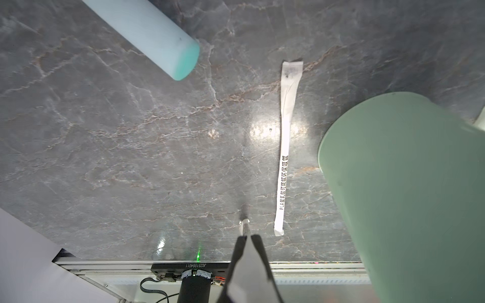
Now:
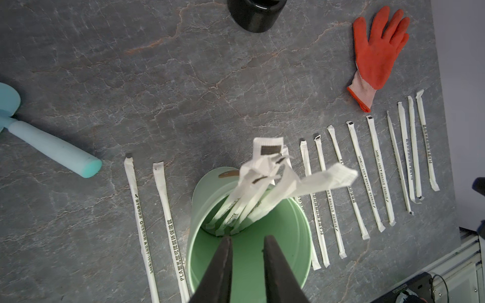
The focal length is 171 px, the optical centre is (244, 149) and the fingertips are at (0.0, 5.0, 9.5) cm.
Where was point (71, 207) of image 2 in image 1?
[159, 112]
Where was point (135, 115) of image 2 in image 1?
out of view
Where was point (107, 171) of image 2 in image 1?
[205, 64]
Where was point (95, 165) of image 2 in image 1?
[192, 56]
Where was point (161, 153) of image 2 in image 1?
[302, 41]
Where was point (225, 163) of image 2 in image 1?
[414, 85]
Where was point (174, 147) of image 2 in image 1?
[333, 32]
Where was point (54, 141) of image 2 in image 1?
out of view
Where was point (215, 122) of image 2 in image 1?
out of view
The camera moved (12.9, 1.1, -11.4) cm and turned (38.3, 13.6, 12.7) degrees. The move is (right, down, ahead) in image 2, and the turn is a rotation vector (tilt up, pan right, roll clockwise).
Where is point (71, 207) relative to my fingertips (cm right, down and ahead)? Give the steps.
Match in image 1: (159, 112)
Lens distortion: small, but non-square pixels can throw off triangulation
Depth ≈ 22.8 cm
Right of the camera ≈ -23.3 cm
Down from the camera ≈ 7.3 cm
From the fingertips = (right, down, depth) − fingertips = (-23.3, 7.3, 22.8) − (0.0, 5.0, 9.5) = (-23.3, 2.3, 13.3) cm
Between the fingers? no
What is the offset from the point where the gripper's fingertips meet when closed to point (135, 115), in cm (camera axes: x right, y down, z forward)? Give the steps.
Match in image 1: out of view, so can't triangulate
Depth ≈ 25.1 cm
Right of the camera ≈ -16.0 cm
Down from the camera ≈ -4.8 cm
From the fingertips = (right, down, depth) − fingertips = (-16.0, -4.8, 25.1) − (0.0, 5.0, 9.5) = (-16.0, -9.8, 15.6) cm
Between the fingers? no
